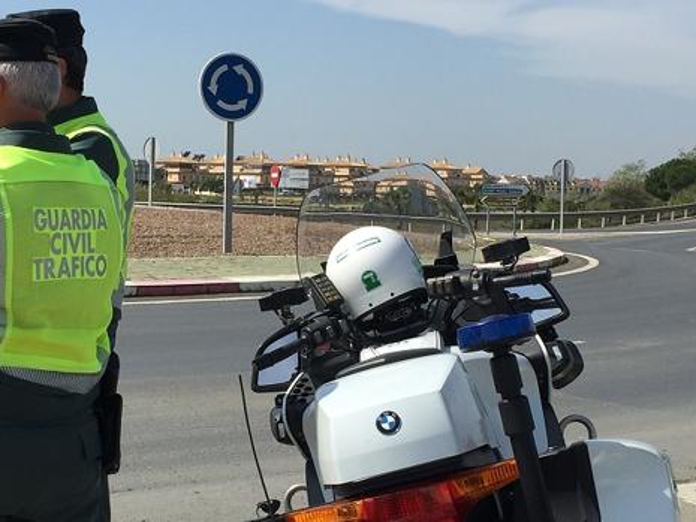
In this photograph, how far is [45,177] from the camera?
7.04 feet

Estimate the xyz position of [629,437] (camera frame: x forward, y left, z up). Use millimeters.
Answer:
(6211, -1742, -1094)

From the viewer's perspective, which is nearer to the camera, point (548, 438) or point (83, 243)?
point (83, 243)

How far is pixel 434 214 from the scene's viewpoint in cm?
349

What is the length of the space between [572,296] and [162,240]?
9240 millimetres

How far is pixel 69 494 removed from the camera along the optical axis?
2241 mm

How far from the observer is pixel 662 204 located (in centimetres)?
6875

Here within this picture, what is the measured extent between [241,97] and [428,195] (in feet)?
43.1

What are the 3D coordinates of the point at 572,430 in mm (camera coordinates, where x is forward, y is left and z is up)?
(6060, -1358, -1023)

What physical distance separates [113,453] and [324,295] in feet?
2.64

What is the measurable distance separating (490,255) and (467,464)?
0.87 metres

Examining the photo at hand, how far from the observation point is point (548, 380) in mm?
3006

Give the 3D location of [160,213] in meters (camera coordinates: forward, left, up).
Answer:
(30.99, 5.86, 1.50)

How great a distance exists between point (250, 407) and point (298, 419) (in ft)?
14.4

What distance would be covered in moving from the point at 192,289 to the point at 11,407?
11.8 meters

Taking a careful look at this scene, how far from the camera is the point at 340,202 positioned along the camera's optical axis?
137 inches

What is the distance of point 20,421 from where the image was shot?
7.02ft

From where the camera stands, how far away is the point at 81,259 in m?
2.21

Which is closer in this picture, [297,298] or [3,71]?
[3,71]

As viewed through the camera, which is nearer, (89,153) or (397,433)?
(397,433)

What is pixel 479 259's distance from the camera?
363cm
